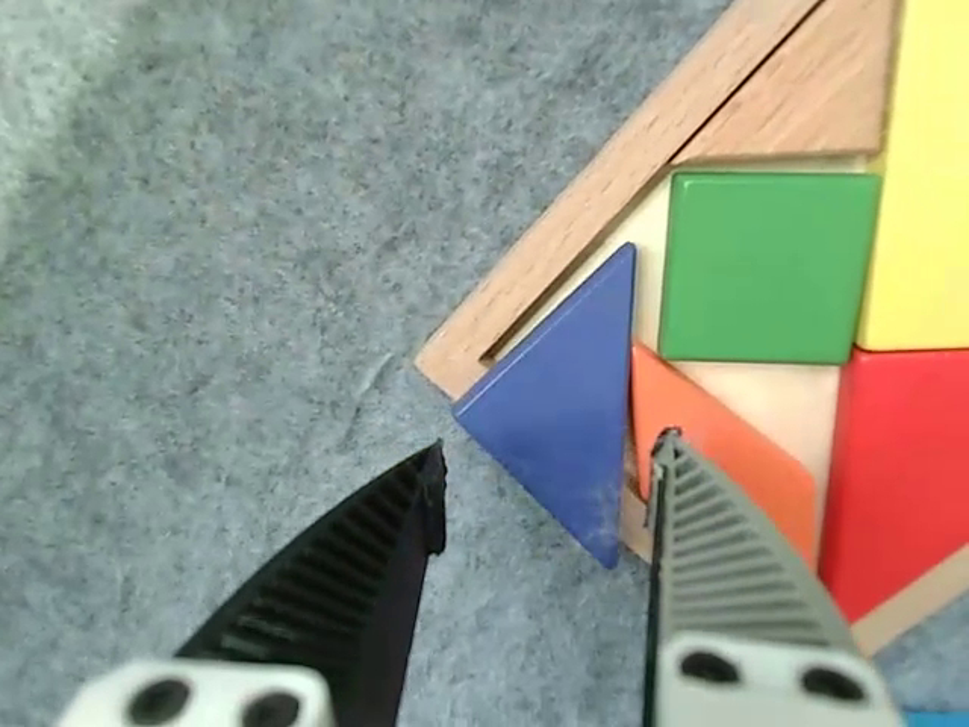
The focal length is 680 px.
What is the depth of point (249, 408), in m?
0.16
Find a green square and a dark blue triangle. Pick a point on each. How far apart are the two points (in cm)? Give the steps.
Green square: at (768, 250), depth: about 12.6 cm
Dark blue triangle: at (547, 412), depth: about 14.0 cm
Difference across the image: about 5.0 cm
Depth difference = 14.0 - 12.6 = 1.4 cm
Total distance = sqrt(difference across the image^2 + depth difference^2) = sqrt(5.0^2 + 1.4^2) = 5.2 cm
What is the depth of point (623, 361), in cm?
13.5
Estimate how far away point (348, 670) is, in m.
0.08
